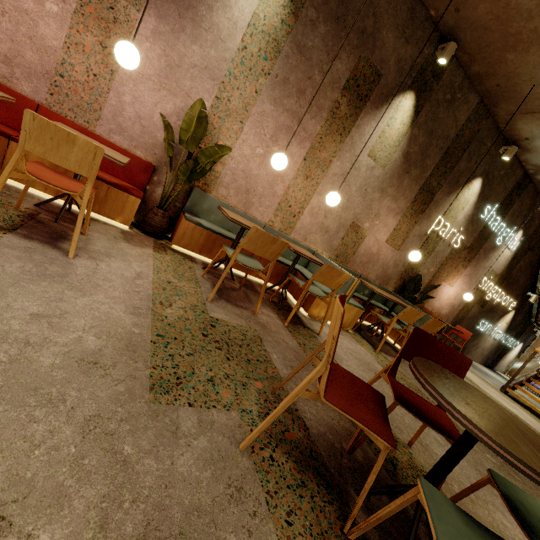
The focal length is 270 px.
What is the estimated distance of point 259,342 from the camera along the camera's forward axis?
7.90ft

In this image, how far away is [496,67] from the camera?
4168 mm

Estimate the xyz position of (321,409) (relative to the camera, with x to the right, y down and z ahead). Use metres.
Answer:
(0.37, 1.02, 1.98)

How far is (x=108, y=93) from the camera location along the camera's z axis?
305 cm

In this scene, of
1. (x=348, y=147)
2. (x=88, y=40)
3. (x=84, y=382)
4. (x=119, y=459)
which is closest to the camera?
(x=119, y=459)

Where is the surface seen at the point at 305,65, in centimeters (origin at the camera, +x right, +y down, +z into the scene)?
(47, -277, 365)

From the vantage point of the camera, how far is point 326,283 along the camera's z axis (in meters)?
3.20

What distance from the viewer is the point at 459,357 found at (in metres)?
1.98

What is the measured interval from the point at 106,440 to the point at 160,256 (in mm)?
2228

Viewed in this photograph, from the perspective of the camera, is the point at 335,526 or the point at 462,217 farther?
the point at 462,217

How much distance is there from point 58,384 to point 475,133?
7031mm

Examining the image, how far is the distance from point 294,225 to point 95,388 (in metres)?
3.81

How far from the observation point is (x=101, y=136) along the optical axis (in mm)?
3189

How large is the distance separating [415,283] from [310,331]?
376 cm

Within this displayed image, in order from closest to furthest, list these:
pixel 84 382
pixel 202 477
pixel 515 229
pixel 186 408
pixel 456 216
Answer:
pixel 202 477, pixel 84 382, pixel 186 408, pixel 456 216, pixel 515 229

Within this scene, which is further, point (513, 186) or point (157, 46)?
point (513, 186)

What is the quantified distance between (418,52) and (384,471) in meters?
5.43

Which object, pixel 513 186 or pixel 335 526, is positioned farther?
pixel 513 186

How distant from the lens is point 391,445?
46.3 inches

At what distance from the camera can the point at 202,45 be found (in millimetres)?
3180

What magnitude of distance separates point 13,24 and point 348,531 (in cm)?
474

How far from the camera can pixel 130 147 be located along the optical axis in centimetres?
333

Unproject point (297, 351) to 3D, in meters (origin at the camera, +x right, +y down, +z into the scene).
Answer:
(0.27, 0.80, 2.66)
